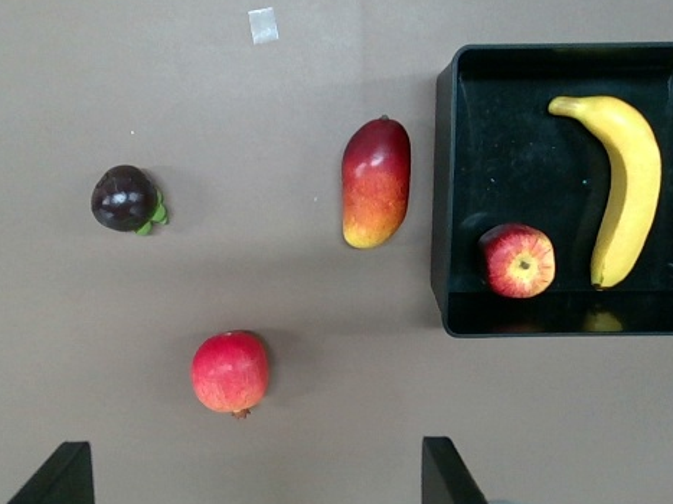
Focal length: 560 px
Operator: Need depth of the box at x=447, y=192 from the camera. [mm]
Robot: 468 mm
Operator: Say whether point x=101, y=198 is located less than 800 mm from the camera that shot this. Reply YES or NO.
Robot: YES
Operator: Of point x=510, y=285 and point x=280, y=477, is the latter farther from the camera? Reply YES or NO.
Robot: YES
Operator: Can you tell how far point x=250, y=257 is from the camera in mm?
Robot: 564 mm
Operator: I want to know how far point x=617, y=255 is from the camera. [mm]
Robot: 549 mm
